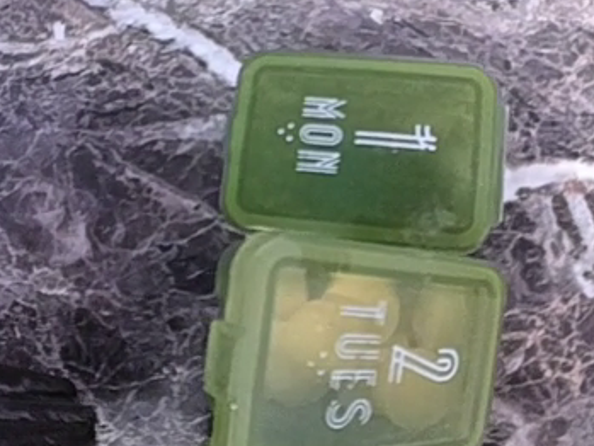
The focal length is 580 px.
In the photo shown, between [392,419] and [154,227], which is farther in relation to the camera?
[154,227]

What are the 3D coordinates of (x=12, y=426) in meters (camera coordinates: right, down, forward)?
(-0.039, 0.028, 0.071)

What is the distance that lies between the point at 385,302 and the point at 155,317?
5.5cm

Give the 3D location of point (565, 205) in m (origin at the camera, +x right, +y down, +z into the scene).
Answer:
(0.051, -0.003, 0.103)

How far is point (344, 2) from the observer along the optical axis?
0.367 ft

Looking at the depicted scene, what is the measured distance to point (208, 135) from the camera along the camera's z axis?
112 mm

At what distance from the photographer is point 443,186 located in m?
0.081

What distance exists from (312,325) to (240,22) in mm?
72

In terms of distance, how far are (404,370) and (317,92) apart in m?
0.042

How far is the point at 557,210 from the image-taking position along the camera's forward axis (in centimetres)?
10.3

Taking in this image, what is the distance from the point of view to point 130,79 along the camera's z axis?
4.53 inches

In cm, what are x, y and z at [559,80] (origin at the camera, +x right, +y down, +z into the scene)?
(5.2, -2.8, 10.5)

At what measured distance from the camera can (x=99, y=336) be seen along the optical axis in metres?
0.110

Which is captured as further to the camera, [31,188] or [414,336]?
[31,188]

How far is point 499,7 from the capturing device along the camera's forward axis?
0.355 feet

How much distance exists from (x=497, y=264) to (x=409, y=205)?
0.032 metres

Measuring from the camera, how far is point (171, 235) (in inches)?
4.35

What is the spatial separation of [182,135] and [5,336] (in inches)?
2.26

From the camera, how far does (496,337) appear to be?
7.6 centimetres

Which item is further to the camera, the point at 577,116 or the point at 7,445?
the point at 577,116

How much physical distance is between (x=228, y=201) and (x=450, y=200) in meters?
0.032
